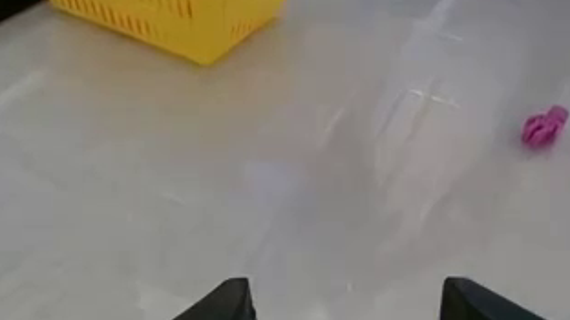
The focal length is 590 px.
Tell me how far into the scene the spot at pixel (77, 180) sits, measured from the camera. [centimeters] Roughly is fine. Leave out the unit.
29
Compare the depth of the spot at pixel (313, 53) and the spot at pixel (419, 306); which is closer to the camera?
spot at pixel (419, 306)
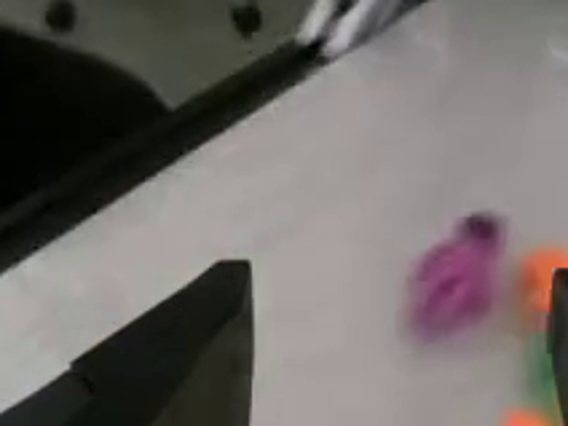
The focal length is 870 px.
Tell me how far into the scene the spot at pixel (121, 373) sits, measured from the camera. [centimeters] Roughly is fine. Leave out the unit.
8
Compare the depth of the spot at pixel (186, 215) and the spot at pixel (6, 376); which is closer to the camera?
spot at pixel (6, 376)
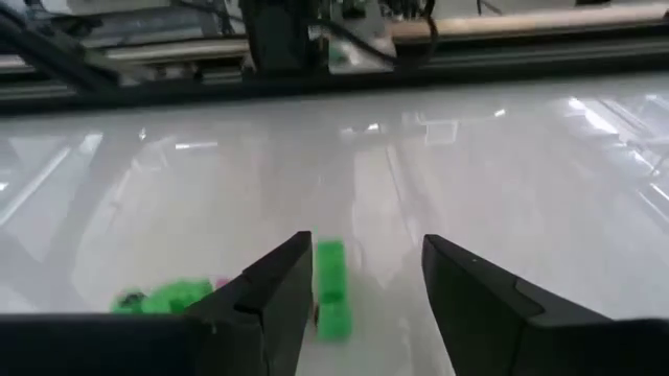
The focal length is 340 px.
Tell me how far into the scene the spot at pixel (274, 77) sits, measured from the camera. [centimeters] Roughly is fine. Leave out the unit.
29
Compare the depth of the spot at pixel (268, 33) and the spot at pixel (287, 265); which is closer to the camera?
spot at pixel (287, 265)
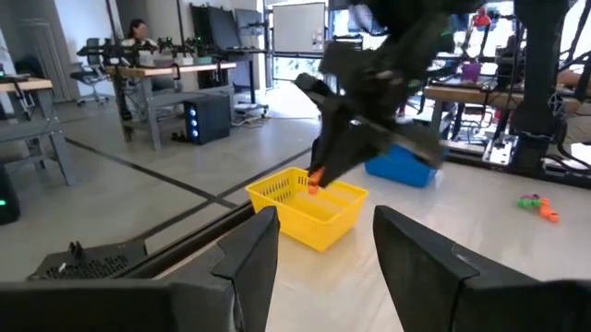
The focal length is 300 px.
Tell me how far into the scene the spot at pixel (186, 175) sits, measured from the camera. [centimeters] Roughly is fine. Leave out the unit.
267
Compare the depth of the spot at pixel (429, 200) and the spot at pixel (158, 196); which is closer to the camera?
spot at pixel (429, 200)
